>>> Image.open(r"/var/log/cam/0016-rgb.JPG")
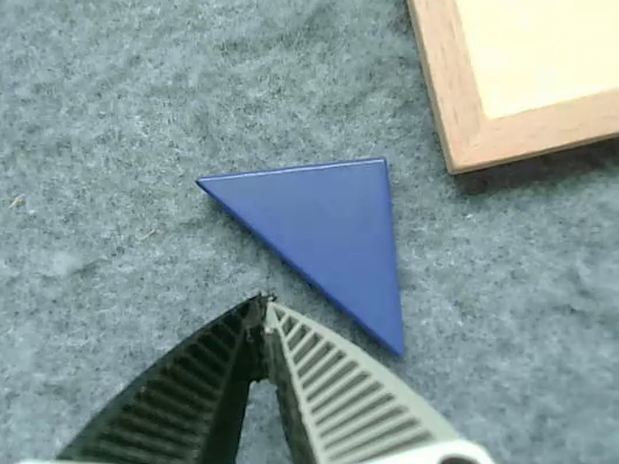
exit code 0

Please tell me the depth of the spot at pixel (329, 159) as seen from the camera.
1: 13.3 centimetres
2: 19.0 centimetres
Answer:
1: 13.3 centimetres
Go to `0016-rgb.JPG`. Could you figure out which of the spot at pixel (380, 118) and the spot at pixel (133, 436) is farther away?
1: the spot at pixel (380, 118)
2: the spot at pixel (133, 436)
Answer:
1: the spot at pixel (380, 118)
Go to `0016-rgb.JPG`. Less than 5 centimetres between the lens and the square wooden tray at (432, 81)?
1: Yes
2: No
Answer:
2: No
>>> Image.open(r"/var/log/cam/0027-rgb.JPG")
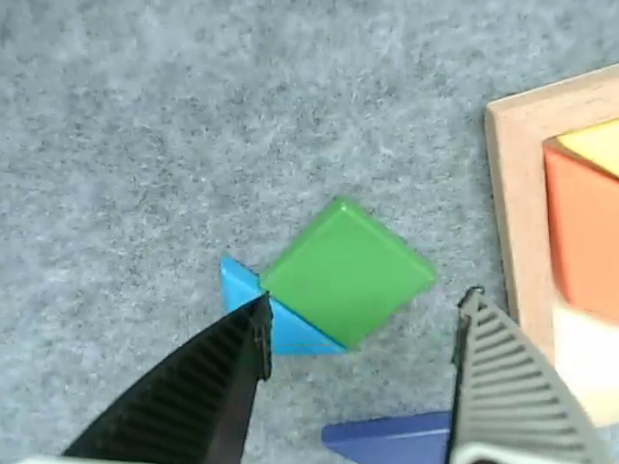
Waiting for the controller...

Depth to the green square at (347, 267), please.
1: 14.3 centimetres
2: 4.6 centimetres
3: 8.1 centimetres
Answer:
1: 14.3 centimetres
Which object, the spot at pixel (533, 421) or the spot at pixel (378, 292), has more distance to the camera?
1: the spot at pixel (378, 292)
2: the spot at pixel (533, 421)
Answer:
1: the spot at pixel (378, 292)
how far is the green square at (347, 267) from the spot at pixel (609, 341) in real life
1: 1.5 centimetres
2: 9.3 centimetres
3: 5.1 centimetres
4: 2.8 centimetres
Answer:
2: 9.3 centimetres
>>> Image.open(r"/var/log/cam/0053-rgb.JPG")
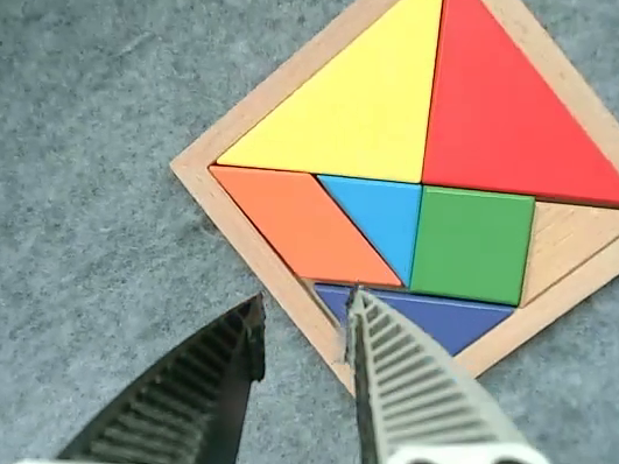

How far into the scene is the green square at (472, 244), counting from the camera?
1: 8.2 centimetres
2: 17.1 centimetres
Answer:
2: 17.1 centimetres
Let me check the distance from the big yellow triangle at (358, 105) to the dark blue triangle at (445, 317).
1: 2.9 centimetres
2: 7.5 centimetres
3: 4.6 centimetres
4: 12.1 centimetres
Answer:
2: 7.5 centimetres
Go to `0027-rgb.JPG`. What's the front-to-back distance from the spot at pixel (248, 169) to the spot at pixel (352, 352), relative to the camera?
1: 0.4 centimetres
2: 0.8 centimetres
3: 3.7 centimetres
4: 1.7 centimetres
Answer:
3: 3.7 centimetres
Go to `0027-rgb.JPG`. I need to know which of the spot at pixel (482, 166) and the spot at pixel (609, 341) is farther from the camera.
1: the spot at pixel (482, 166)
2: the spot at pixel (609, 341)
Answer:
2: the spot at pixel (609, 341)
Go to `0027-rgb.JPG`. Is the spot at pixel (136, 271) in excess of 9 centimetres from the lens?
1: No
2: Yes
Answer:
2: Yes
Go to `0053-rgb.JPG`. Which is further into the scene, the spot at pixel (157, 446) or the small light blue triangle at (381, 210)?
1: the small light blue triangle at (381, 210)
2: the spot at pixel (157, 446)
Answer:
1: the small light blue triangle at (381, 210)
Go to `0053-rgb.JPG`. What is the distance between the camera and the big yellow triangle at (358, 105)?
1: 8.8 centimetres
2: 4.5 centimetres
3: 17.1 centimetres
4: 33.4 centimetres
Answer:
3: 17.1 centimetres
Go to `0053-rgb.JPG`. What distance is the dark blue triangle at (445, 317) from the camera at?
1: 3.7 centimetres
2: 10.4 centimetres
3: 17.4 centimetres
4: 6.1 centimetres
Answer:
3: 17.4 centimetres
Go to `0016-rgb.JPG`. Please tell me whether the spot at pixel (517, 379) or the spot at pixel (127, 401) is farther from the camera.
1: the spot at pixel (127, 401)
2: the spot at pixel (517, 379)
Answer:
2: the spot at pixel (517, 379)
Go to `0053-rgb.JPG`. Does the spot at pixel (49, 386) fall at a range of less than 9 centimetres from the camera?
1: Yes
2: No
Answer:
2: No
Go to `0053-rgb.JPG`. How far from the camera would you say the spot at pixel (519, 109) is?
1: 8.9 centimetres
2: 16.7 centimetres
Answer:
2: 16.7 centimetres
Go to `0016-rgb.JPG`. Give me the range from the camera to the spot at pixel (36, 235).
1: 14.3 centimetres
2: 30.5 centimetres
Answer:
1: 14.3 centimetres
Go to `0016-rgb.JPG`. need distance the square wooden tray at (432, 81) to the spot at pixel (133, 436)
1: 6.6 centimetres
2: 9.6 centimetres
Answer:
2: 9.6 centimetres
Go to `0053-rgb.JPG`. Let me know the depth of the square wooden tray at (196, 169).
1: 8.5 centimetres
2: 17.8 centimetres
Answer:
2: 17.8 centimetres
